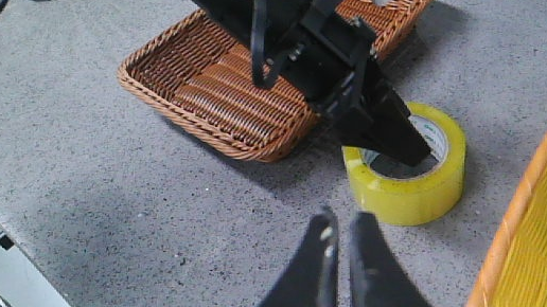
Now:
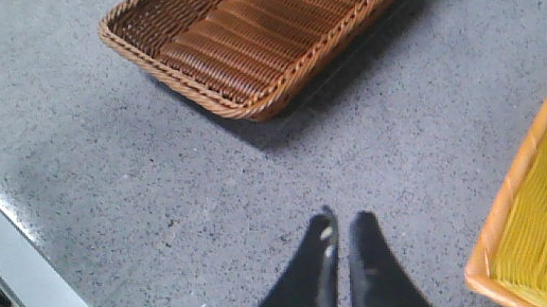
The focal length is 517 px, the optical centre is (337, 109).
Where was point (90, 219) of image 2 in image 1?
[106, 257]
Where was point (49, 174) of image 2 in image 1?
[67, 212]
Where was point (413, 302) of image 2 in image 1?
on the gripper
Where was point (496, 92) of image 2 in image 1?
[495, 136]
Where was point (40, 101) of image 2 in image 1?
[59, 141]
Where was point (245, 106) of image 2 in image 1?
[256, 148]
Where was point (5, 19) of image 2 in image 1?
[27, 62]
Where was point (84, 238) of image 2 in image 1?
[99, 276]
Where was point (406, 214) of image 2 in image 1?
[409, 254]
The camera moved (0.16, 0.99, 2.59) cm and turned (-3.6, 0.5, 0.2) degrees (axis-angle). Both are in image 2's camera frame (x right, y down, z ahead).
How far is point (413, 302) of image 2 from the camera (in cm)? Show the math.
Same point in image 1: it moves with the camera, so can't triangulate
Depth ≈ 7.7 cm
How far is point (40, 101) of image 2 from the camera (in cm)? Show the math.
Same point in image 1: (59, 141)
Lens distortion: small
Without the rotation = (59, 141) rotated by (3.6, -0.5, -0.2) degrees = (54, 110)
Disparity in x = 54 - 40 = 14 px
Pixels from centre = 54 - 337 = -283 px
Depth = (focal length × move right - pixels from centre × move ahead) / disparity = (517 × 0.16 - (-283) × 2.59) / 14 = (82.72 - (-732.97)) / 14 = 815.69 / 14 = 58.3 cm
